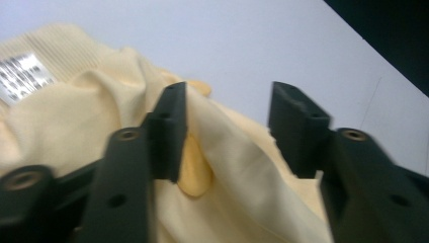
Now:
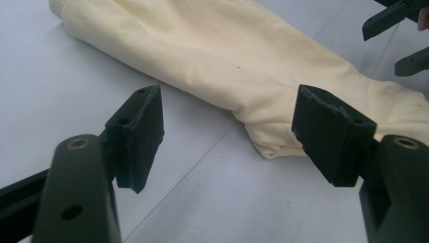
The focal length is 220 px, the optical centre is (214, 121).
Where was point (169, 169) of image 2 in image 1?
out of view
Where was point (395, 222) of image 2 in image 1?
on the gripper
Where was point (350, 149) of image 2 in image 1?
on the gripper
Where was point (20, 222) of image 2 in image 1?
on the gripper
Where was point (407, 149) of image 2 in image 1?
on the gripper
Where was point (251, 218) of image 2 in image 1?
out of view
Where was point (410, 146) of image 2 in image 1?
on the gripper
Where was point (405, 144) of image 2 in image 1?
on the gripper
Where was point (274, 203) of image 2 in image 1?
out of view
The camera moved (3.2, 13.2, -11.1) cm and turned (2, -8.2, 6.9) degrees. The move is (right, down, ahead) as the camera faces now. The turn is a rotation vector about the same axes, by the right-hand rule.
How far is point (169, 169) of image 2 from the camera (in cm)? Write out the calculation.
Same point in image 1: out of view, so can't triangulate
Estimated depth ≈ 17.3 cm
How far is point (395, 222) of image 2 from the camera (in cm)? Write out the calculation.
Same point in image 1: it moves with the camera, so can't triangulate
Estimated depth ≈ 5.7 cm
